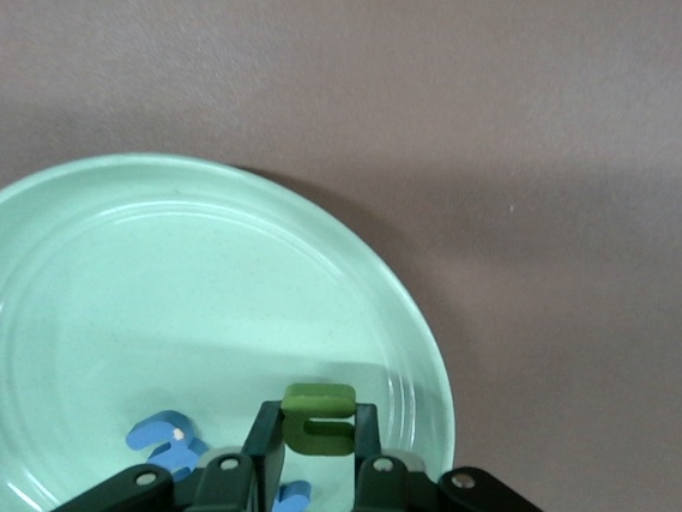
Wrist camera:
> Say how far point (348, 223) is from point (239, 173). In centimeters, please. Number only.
4.8
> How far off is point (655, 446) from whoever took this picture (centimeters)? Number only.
18.8
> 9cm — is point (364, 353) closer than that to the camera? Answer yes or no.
No.
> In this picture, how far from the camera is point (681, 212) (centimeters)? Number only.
16.5
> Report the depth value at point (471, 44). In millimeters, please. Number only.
156
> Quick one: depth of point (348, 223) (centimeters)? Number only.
17.2
